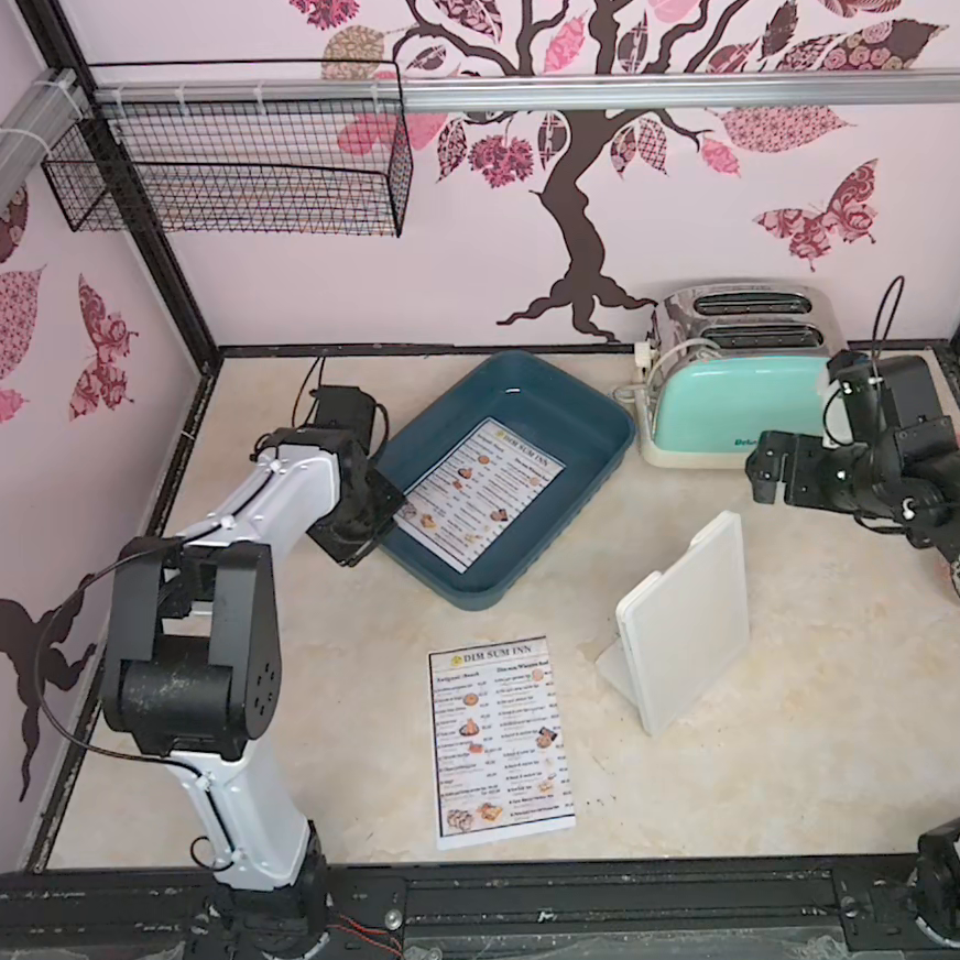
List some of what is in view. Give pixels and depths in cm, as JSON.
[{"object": "old Dim Sum Inn menu", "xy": [498, 731], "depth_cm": 87.1}, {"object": "clear acrylic menu holder", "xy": [682, 629], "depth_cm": 75.5}, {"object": "black wire basket", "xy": [227, 152], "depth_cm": 96.7}]
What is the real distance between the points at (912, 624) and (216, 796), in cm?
77.1
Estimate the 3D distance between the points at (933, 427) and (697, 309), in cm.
47.3
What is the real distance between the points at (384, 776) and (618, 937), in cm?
27.9
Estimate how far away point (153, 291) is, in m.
1.129
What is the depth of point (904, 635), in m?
0.941
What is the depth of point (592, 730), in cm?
87.0
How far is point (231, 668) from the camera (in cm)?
49.3
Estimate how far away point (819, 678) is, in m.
0.906
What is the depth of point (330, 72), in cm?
93.7
